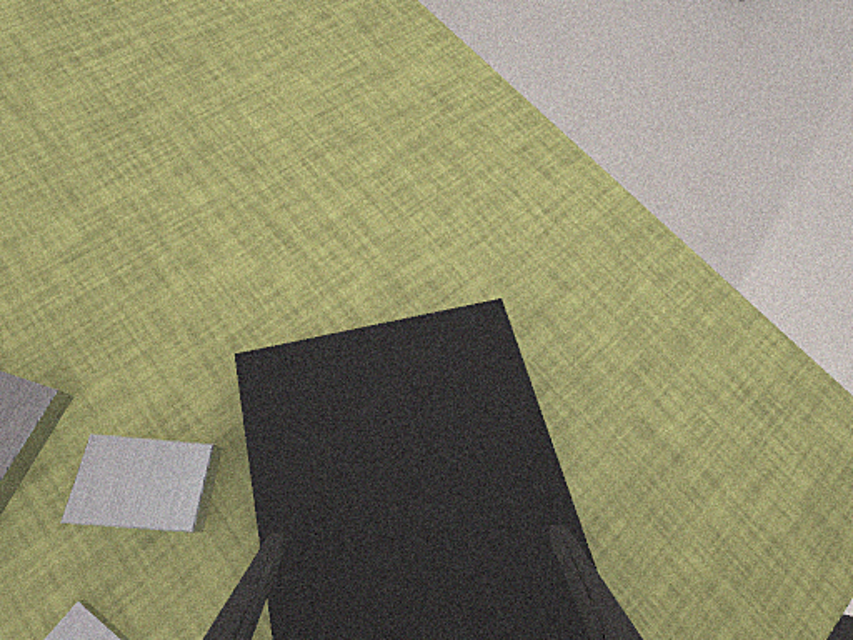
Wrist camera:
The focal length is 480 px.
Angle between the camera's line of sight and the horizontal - 67 deg
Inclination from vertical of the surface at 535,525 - 90 deg
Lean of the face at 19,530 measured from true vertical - 90 deg
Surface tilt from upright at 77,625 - 90 deg
